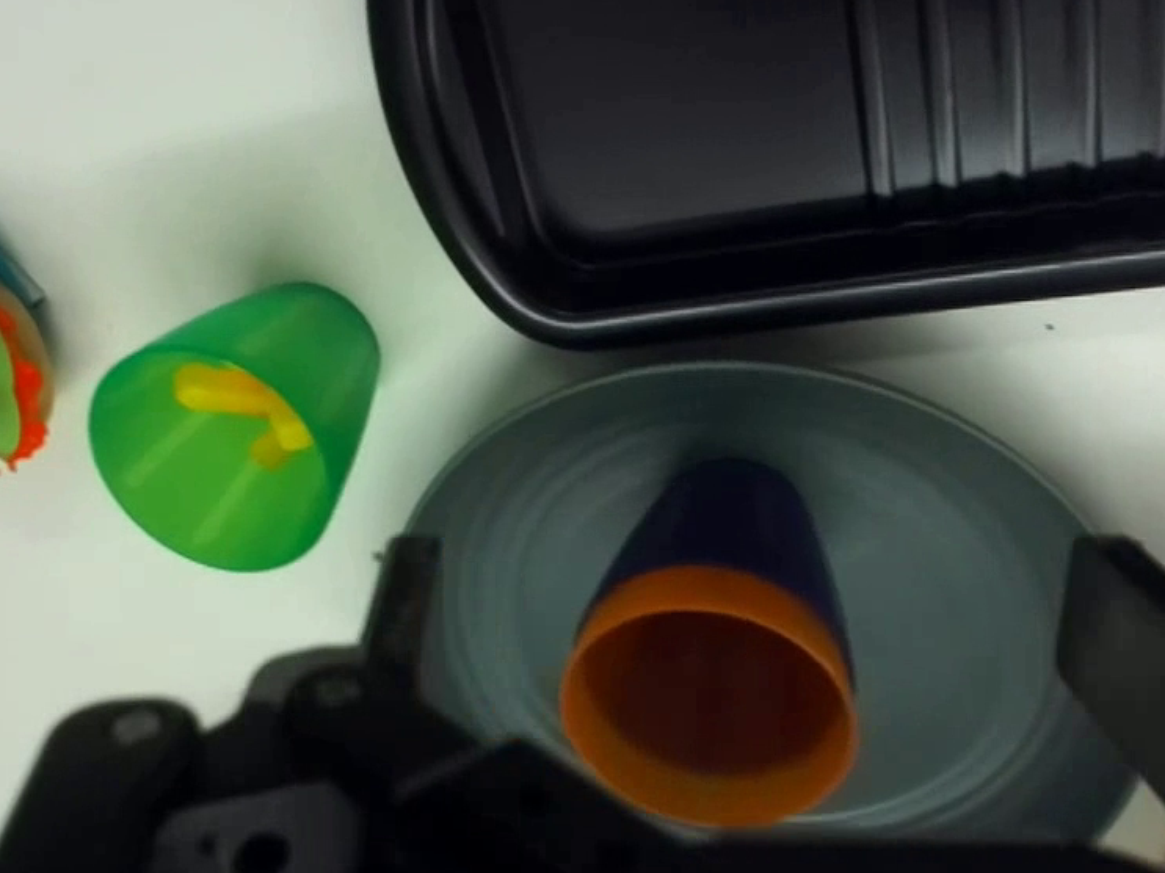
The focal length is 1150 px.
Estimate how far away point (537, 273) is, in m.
0.35
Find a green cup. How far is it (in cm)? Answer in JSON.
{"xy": [231, 406], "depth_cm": 38.5}
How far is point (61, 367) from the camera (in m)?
0.44
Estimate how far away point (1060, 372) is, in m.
0.34
